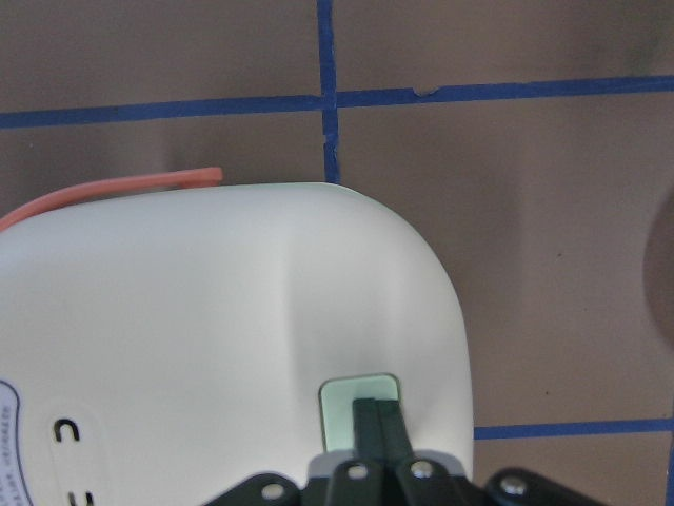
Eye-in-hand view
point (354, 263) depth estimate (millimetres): 170
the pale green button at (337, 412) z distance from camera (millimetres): 162
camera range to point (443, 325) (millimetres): 173
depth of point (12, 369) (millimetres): 170
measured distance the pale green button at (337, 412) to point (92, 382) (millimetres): 87
